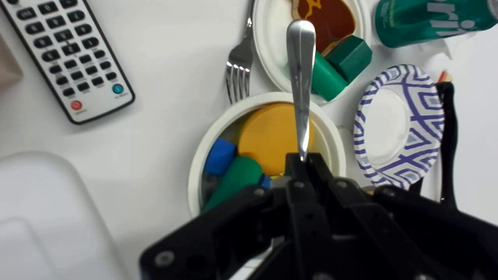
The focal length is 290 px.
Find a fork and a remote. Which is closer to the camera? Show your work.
Fork: at (239, 62), depth ≈ 28.3 cm
Remote: at (56, 25), depth ≈ 20.5 cm
Compare the depths: 20.5 < 28.3
Closer to the camera: remote
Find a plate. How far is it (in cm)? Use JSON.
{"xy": [398, 128], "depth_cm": 38.9}
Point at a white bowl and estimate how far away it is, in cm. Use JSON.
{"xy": [327, 145], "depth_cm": 31.1}
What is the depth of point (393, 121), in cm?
38.3
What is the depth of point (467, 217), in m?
0.104
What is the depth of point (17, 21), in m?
0.199
